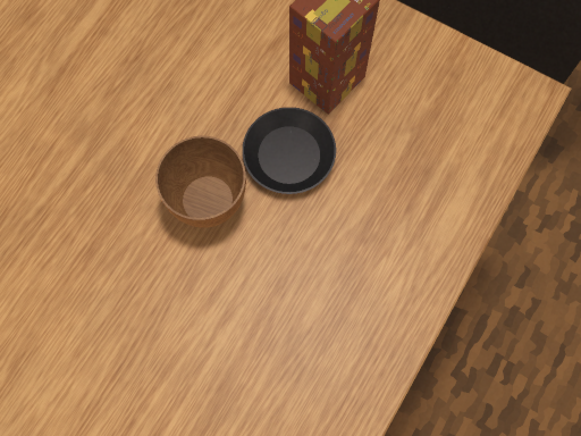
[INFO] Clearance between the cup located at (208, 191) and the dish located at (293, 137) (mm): 14 millimetres
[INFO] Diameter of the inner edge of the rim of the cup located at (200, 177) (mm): 84 millimetres
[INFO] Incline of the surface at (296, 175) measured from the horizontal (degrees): 1°
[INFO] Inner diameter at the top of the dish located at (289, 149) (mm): 96 millimetres
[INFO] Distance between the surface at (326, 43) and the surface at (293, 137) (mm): 142 millimetres
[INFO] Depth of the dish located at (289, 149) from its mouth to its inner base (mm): 14 millimetres
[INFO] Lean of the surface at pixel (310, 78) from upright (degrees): 0°
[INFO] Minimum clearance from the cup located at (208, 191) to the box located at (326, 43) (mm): 117 millimetres
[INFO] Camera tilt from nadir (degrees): 18°
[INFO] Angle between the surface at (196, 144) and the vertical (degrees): 4°
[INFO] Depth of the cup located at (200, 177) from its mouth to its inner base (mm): 66 millimetres
